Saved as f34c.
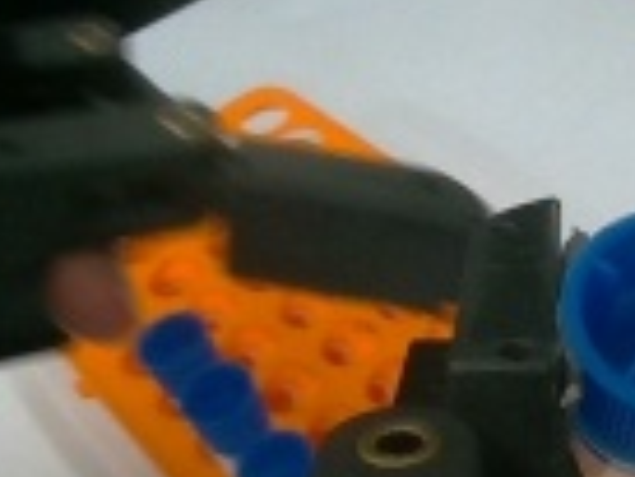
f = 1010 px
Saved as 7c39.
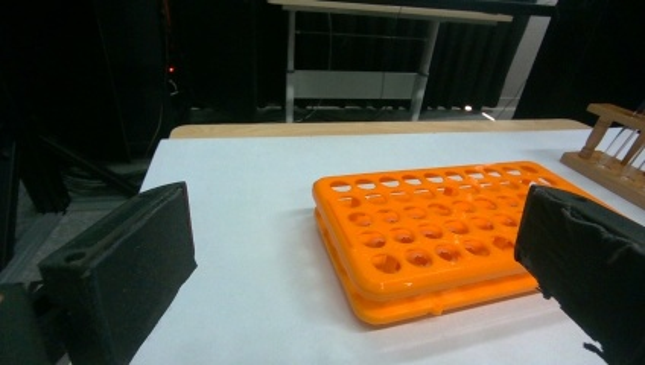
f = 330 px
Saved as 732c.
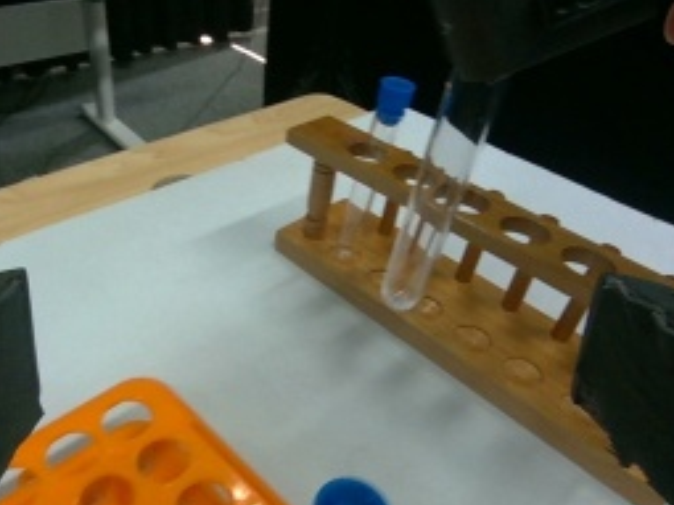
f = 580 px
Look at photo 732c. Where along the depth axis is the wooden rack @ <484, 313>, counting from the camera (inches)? 13.1 inches
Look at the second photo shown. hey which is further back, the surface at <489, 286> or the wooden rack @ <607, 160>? The wooden rack @ <607, 160>
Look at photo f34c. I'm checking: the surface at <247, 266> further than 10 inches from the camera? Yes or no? No
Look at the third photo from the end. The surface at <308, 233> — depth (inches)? 5.8 inches
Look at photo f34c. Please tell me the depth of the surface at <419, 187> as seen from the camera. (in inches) 5.5 inches
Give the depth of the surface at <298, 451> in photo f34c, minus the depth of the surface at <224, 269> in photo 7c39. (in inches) -1.8 inches
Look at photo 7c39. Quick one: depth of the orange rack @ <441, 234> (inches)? 9.3 inches
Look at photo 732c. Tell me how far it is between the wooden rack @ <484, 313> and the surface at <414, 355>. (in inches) 1.9 inches
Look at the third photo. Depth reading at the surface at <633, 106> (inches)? 35.0 inches
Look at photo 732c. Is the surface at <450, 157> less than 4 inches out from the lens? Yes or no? No
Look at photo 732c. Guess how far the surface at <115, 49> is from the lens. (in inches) 84.6 inches
